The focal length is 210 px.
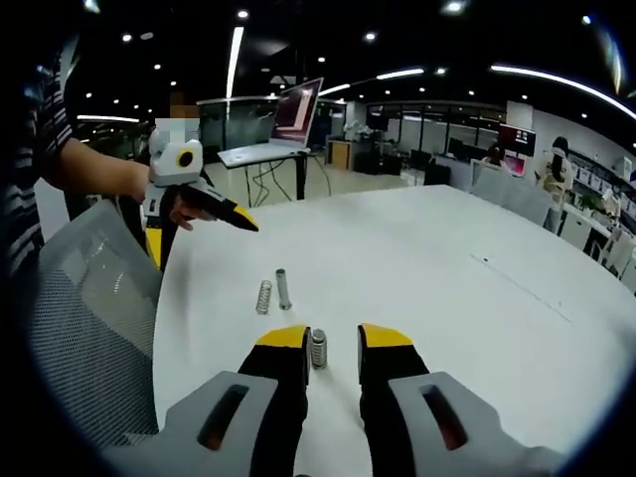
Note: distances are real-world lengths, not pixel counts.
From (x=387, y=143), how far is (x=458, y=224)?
4982mm

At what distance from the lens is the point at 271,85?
4.215m

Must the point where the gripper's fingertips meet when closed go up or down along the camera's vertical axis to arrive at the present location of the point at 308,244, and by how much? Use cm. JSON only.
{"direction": "up", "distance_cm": 4.5}

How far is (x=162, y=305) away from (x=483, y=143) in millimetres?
5338

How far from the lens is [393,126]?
15.790ft

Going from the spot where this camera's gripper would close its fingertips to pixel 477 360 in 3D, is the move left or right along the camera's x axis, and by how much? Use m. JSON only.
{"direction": "right", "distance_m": 0.176}

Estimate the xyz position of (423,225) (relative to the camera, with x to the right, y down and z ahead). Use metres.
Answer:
(0.260, -0.030, 0.519)

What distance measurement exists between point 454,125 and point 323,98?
3387 mm

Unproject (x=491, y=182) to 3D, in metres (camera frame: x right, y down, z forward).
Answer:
(0.919, -0.300, 0.879)

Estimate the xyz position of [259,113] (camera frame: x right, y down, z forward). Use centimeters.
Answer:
(-165.3, -306.4, 445.8)

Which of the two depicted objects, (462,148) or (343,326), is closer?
(343,326)

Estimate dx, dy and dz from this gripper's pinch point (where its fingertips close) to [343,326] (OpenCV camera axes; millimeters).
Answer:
(17, 46, 111)

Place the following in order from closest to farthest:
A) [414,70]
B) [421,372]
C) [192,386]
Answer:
[421,372], [192,386], [414,70]

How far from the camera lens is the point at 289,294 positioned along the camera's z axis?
0.933ft

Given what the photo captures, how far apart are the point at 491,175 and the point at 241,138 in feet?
17.017

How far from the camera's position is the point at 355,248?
1.315 ft

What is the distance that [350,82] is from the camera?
4.320 meters

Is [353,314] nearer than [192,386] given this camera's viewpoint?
No

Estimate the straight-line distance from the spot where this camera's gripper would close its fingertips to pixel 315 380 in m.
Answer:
0.093

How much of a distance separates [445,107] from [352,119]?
8.154 ft

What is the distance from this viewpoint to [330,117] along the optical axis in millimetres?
4916

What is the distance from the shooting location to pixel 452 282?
30.5 centimetres

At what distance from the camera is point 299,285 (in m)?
0.302

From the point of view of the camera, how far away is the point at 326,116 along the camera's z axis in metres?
4.889

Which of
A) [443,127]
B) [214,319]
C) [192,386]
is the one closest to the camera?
[192,386]

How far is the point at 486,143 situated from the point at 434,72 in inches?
78.58

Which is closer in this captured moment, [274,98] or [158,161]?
[158,161]
